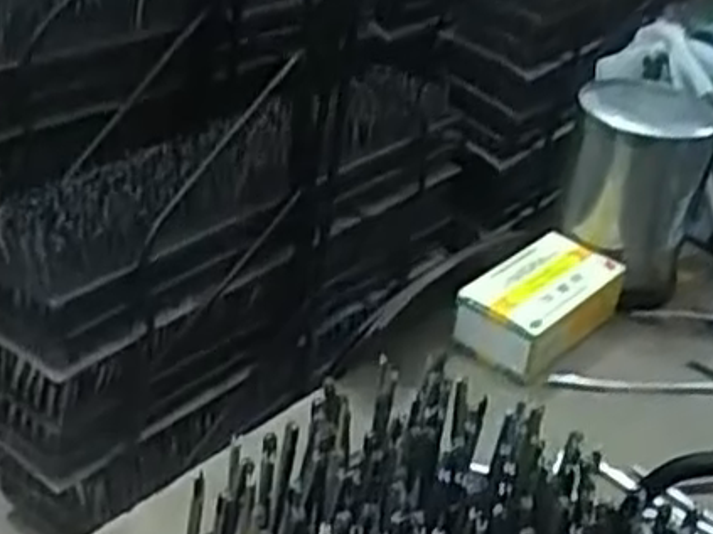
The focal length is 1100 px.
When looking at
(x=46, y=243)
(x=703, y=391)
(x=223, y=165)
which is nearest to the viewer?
(x=703, y=391)

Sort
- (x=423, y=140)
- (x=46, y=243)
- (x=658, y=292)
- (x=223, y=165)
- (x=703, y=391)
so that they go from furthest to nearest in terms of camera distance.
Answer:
(x=423, y=140), (x=223, y=165), (x=46, y=243), (x=658, y=292), (x=703, y=391)

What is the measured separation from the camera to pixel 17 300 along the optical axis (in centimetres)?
91.3

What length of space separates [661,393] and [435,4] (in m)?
0.804

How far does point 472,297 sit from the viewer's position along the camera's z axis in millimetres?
579

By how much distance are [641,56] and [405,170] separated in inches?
20.84

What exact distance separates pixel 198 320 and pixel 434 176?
32.5 centimetres

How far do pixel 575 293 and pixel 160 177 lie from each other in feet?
1.628

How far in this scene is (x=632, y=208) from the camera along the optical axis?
613mm

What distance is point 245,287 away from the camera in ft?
3.508

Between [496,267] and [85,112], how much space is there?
56.2 cm

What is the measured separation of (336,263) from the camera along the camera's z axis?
1140mm

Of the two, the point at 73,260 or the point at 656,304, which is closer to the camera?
the point at 656,304

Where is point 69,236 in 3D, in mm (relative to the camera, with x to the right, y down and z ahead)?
(-237, -25, 913)

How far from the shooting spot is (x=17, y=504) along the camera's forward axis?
1068mm

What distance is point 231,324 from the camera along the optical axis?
1078 mm

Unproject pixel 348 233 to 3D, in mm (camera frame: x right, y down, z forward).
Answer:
(-9, -35, 1141)

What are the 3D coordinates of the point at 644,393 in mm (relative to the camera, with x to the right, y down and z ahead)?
(151, 66, 579)

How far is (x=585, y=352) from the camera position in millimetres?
600

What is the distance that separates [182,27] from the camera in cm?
108.1

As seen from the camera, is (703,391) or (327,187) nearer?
(703,391)

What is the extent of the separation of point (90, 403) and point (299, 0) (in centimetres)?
48.1
